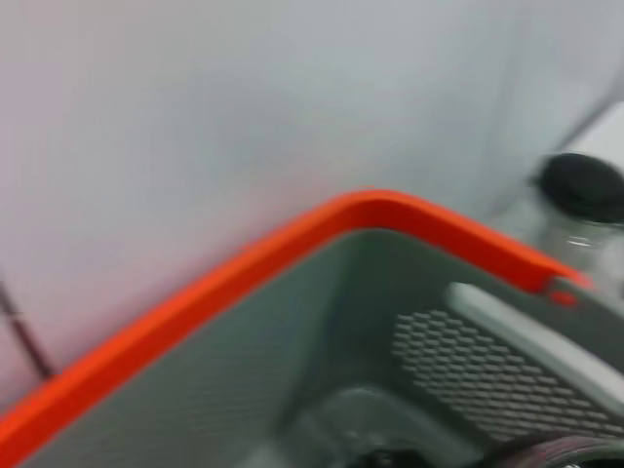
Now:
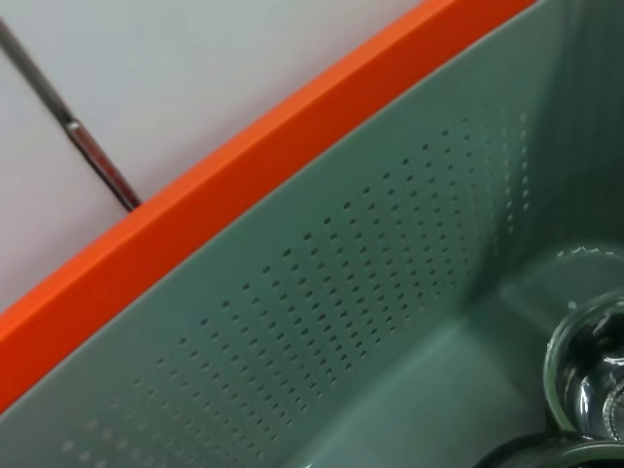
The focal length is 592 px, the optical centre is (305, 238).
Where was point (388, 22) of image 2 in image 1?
[240, 244]
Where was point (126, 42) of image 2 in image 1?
[68, 264]
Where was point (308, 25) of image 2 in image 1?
[189, 248]
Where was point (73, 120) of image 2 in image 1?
[18, 312]
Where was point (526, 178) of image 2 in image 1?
[322, 341]
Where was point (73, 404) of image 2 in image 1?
out of view
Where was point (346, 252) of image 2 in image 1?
[195, 398]
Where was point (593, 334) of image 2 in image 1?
[357, 461]
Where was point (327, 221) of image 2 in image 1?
[185, 378]
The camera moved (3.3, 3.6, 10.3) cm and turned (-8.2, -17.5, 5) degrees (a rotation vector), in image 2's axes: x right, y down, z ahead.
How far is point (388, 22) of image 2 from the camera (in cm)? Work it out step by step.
Same point in image 1: (240, 244)
Lens distortion: small
With the camera's turn undone = (240, 244) rotated by (8.2, 17.5, -5) degrees = (420, 155)
Disparity in y = 155 − 22 = 133 px
Pixels from centre = 155 − 238 = -83 px
Depth = (focal length × move down − pixels from centre × move ahead) / disparity = (592 × 3.6 − (-83) × 10.3) / 133 = (2131.2 − (-854.9)) / 133 = 2986.1 / 133 = 22.5 cm
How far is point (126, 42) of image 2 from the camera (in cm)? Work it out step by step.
Same point in image 1: (68, 264)
Lens distortion: small
With the camera's turn undone = (68, 264) rotated by (8.2, 17.5, -5) degrees = (259, 191)
Disparity in y = 191 − 42 = 149 px
Pixels from centre = 191 − 238 = -47 px
Depth = (focal length × move down − pixels from centre × move ahead) / disparity = (592 × 3.6 − (-47) × 10.3) / 149 = (2131.2 − (-484.1)) / 149 = 2615.3 / 149 = 17.6 cm
